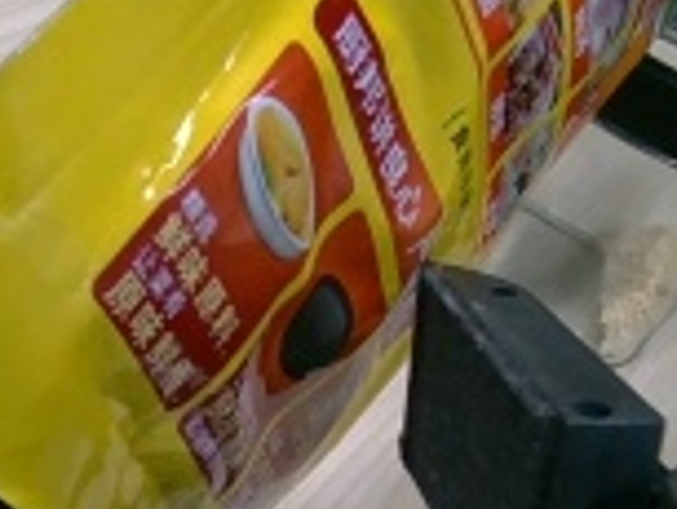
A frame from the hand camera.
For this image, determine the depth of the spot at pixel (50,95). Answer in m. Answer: That's 0.075 metres.
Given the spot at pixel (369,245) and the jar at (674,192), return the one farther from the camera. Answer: the jar at (674,192)
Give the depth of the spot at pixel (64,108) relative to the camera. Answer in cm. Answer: 7.6 centimetres or so.
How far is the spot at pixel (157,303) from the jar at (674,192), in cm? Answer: I'd say 18.4 centimetres.
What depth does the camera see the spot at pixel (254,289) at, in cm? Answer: Approximately 9.1 centimetres.
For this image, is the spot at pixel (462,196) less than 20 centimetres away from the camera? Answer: Yes
